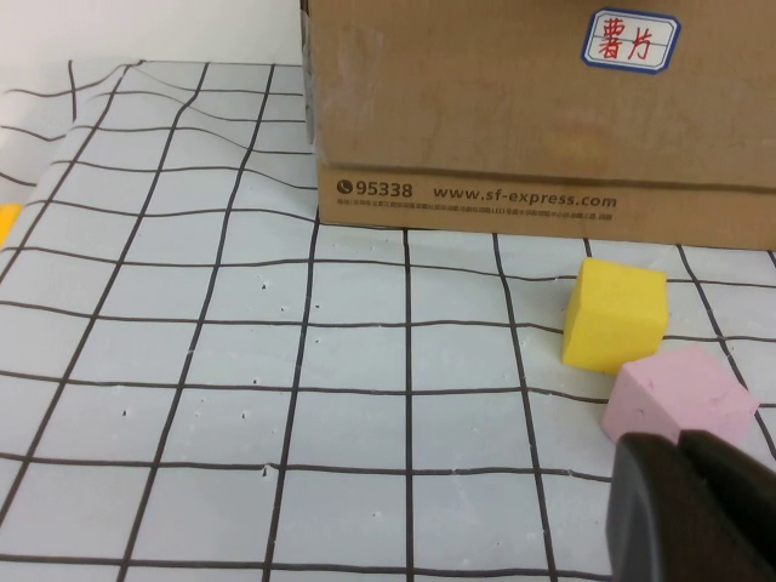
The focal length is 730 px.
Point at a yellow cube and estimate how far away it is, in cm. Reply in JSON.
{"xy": [618, 308], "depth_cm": 30.5}
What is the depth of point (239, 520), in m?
0.269
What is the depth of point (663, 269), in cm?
38.3
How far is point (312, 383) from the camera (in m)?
0.319
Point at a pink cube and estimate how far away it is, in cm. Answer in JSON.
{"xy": [669, 393], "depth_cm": 27.0}
